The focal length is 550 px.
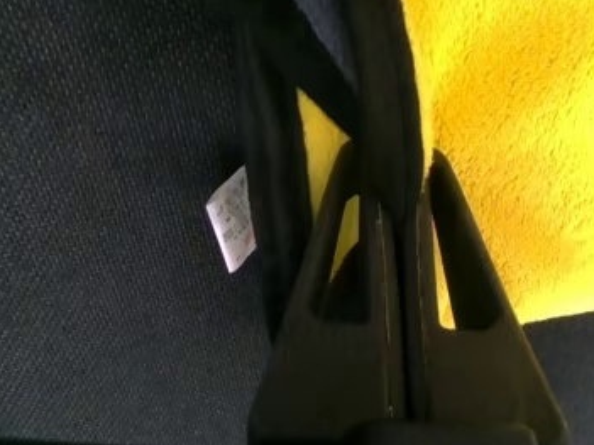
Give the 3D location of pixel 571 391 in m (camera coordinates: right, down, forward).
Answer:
(0.103, 0.063, 0.199)

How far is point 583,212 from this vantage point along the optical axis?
0.142 metres

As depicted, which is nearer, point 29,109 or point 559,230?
point 29,109

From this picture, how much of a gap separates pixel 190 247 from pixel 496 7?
0.096m

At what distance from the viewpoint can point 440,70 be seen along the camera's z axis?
127 mm

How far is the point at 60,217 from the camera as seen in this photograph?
13.6 cm

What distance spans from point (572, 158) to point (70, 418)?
0.529ft

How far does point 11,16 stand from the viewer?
0.113m

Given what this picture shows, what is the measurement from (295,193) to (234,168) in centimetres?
1.6

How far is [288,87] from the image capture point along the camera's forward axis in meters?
0.127

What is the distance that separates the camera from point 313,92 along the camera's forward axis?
12.2 centimetres

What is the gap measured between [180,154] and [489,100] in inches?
3.02

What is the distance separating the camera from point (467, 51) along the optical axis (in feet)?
0.414

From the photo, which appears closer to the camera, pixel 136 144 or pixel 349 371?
pixel 349 371

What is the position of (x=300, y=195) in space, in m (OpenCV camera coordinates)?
(0.001, -0.007, 0.137)

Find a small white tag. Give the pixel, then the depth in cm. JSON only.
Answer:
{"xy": [232, 220], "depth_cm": 14.0}

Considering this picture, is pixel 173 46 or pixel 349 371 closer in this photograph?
pixel 349 371

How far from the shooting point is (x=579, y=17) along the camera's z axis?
4.88 inches
